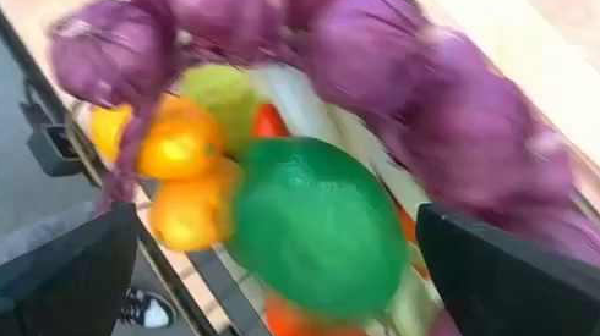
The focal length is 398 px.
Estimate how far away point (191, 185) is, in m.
0.247
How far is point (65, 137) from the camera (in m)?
0.385
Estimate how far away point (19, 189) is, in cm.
144.9
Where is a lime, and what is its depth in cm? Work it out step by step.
Position in the image: (316, 225)
Edges: (235, 198), (405, 260)
Apparent span = sqrt((405 - 235)**2 + (260 - 198)**2) = 181 px
Real span ~ 7.7 cm
Distance from the camera = focal length * real span / apparent span = 398 * 7.7 / 181 = 16.9 cm
